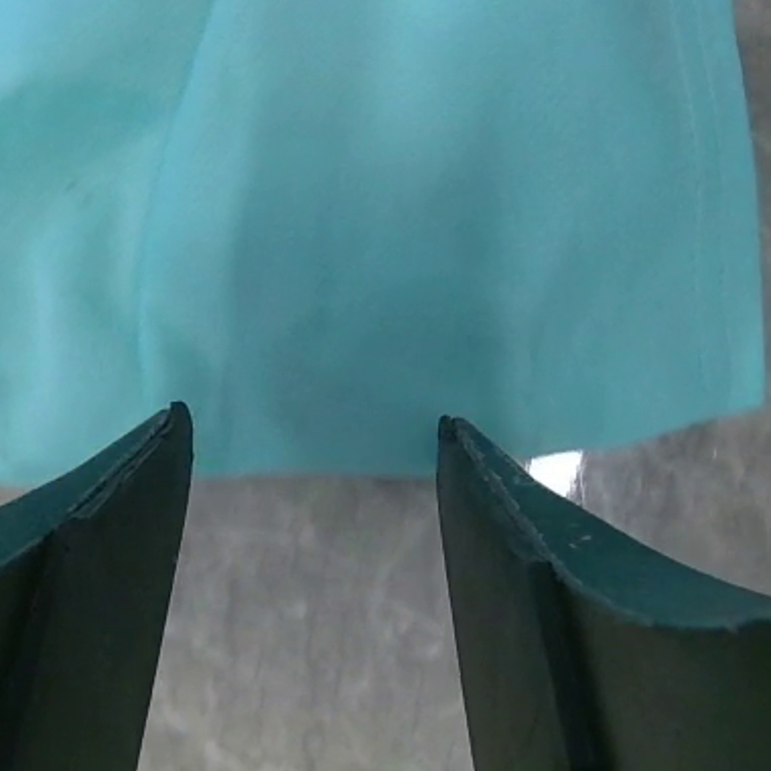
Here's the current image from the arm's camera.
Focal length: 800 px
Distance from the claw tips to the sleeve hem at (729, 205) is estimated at 0.097 m.
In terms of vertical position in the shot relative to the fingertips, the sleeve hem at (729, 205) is further up.
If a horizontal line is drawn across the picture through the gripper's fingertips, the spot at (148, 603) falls below it.
